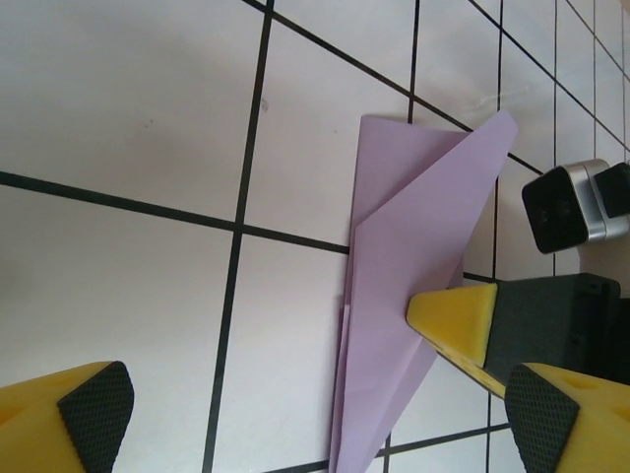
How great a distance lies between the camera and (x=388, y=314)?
0.20 metres

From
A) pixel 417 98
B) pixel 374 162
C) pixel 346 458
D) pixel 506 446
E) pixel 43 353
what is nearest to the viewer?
pixel 43 353

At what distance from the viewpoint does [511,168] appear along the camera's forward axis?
30.2 centimetres

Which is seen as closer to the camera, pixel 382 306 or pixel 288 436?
pixel 288 436

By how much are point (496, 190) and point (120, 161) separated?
9.99 inches

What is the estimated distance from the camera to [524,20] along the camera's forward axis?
0.33 meters

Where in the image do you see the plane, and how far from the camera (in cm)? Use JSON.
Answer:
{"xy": [394, 296], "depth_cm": 20.8}

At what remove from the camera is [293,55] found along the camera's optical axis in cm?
18.2

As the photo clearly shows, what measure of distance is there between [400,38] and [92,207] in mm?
195

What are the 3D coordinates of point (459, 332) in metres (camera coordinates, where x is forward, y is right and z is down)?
(0.167, 0.063, 0.040)

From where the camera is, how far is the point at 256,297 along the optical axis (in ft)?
0.54

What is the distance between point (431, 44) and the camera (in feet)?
0.82

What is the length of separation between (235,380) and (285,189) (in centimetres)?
8.3

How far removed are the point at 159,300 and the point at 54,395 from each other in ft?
0.22

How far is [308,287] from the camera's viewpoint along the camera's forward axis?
18.0 cm

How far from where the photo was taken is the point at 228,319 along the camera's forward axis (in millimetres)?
155

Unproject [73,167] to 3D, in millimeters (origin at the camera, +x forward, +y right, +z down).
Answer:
(126, -79, -23)

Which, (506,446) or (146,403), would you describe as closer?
(146,403)
